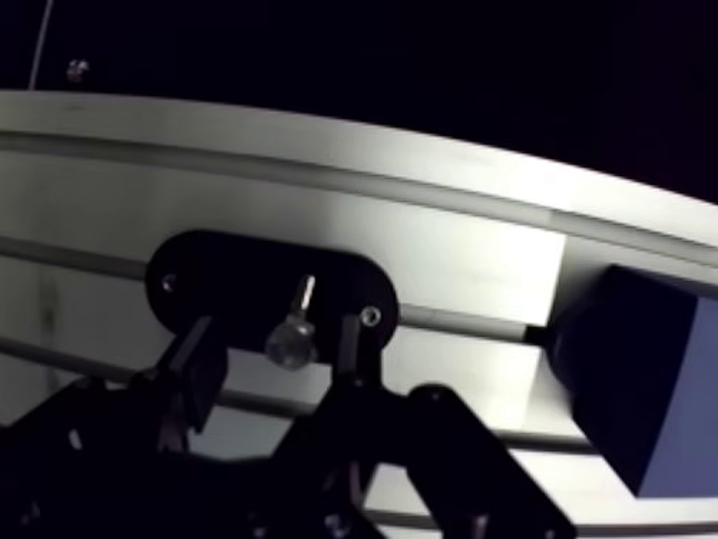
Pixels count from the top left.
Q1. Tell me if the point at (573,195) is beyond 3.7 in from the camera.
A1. Yes.

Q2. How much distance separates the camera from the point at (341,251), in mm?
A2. 218 mm.

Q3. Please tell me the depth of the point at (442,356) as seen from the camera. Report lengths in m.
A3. 0.228 m.

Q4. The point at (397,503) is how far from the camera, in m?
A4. 0.239 m.

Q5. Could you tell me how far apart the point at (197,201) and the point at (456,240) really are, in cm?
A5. 10.7 cm.

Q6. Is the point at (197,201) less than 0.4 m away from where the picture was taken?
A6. Yes.

